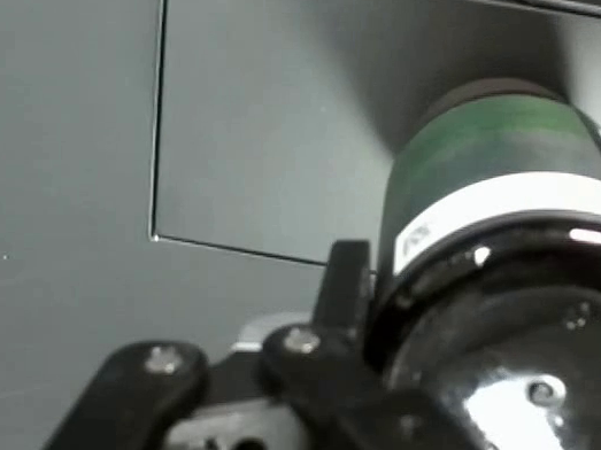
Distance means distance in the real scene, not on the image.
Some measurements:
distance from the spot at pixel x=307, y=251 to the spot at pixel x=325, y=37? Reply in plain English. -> The direct distance between the spot at pixel x=307, y=251 and the spot at pixel x=325, y=37 works out to 0.074m.
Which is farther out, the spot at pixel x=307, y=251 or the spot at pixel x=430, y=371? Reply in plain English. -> Of the spot at pixel x=307, y=251 and the spot at pixel x=430, y=371, the more distant from the viewpoint is the spot at pixel x=307, y=251.
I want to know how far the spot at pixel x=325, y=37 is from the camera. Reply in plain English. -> From the viewpoint of this photo, the spot at pixel x=325, y=37 is 0.250m away.
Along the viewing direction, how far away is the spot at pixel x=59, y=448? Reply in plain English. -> Measured from the camera, the spot at pixel x=59, y=448 is 0.101m away.
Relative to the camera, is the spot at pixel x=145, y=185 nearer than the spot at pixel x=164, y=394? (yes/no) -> no
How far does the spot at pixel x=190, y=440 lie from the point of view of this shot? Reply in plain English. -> The z-distance from the camera to the spot at pixel x=190, y=440 is 0.111m.
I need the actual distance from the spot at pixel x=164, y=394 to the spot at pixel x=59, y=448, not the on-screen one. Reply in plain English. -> As the crow flies, the spot at pixel x=164, y=394 to the spot at pixel x=59, y=448 is 0.014m.
